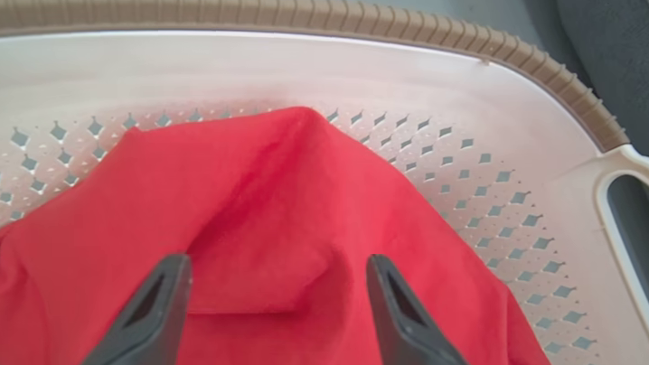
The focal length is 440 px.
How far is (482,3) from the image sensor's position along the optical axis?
0.499m

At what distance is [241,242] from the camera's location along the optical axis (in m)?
0.160

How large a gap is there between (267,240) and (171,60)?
2.87 inches

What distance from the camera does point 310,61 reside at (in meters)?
0.185

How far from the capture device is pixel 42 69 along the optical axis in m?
0.138

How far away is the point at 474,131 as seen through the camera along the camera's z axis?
0.229 m

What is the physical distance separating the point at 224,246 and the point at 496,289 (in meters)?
0.120

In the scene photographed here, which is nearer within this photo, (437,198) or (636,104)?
(437,198)

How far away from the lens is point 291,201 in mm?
164

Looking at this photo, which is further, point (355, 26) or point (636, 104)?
point (636, 104)

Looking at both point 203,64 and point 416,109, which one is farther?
point 416,109

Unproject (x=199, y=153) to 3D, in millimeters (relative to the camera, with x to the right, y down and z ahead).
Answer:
(-46, -11, 163)

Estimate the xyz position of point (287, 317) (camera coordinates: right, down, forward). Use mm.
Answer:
(-13, 51, 159)

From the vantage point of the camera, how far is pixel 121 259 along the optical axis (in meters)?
0.151

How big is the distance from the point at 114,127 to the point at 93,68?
0.031 metres

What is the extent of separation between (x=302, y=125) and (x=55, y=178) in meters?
0.110

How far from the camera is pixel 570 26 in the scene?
17.41 inches

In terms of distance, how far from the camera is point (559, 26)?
0.540 metres

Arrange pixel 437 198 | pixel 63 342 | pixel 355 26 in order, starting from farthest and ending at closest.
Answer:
pixel 437 198
pixel 355 26
pixel 63 342

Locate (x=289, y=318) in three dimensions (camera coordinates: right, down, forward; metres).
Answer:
(-0.012, 0.051, 0.159)

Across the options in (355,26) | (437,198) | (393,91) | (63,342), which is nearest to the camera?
(63,342)

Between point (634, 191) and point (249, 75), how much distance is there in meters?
0.364

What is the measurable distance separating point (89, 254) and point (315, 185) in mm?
87
